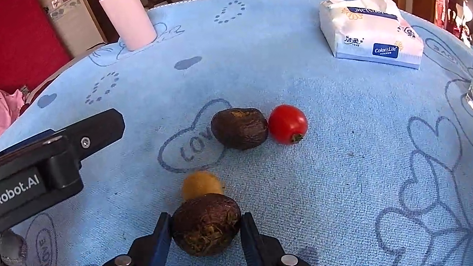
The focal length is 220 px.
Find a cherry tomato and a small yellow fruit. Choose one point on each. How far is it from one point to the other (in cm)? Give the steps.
Cherry tomato: at (287, 124), depth ≈ 14.2 cm
Small yellow fruit: at (202, 184), depth ≈ 13.4 cm
Difference across the image ≈ 7.0 cm
Depth difference = 14.2 - 13.4 = 0.8 cm
Total distance = sqrt(difference across the image^2 + depth difference^2) = sqrt(7.0^2 + 0.8^2) = 7.0 cm
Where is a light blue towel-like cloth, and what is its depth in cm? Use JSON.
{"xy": [332, 180], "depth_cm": 12.9}
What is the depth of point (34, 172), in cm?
5.7
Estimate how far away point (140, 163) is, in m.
0.184
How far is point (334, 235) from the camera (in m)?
0.110
